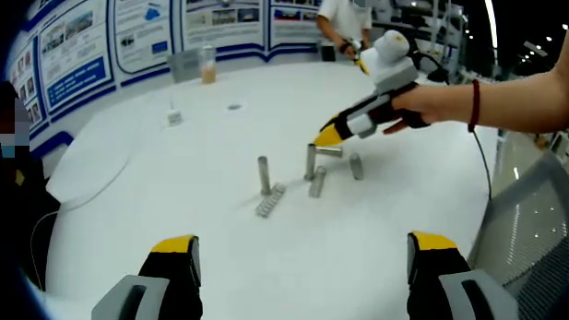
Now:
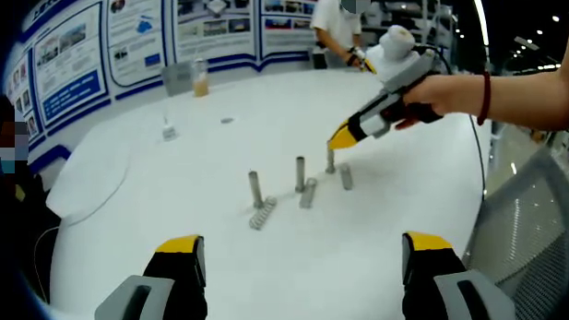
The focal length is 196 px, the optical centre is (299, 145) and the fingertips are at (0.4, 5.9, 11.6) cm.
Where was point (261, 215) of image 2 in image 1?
[269, 203]
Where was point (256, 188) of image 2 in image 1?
[265, 174]
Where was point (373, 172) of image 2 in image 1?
[384, 164]
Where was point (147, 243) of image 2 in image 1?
[147, 233]
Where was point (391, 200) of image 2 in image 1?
[399, 195]
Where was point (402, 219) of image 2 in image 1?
[410, 215]
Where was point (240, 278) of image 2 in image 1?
[243, 269]
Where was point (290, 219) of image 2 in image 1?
[297, 209]
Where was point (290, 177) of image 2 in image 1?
[300, 164]
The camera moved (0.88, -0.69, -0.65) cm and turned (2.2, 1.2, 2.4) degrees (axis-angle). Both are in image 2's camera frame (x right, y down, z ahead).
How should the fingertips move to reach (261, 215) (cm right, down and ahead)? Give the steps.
Match in image 1: (269, 203)
Lens distortion: small
Without the rotation = (269, 203) rotated by (-2.2, -1.2, -2.4) degrees = (267, 213)
Disparity in x = 267 - 261 = 6 px, too small to triangulate
Depth ≈ 24.6 cm
Right of the camera ≈ -5.1 cm
Down from the camera ≈ 9.4 cm
From the fingertips = (right, down, depth) - fingertips = (-5.1, 9.4, 24.6) - (0.4, 5.9, 11.6) = (-5.5, 3.5, 13.0) cm
Between the fingers? no
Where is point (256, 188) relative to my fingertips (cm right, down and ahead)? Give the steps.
Match in image 1: (265, 174)
Lens distortion: small
Without the rotation = (265, 174) rotated by (-2.2, -1.2, -2.4) degrees = (262, 183)
Disparity in x = 262 - 256 = 6 px, too small to triangulate
Depth ≈ 24.4 cm
Right of the camera ≈ -5.6 cm
Down from the camera ≈ 5.6 cm
From the fingertips = (right, down, depth) - fingertips = (-5.6, 5.6, 24.4) - (0.4, 5.9, 11.6) = (-6.0, -0.3, 12.8) cm
Between the fingers? no
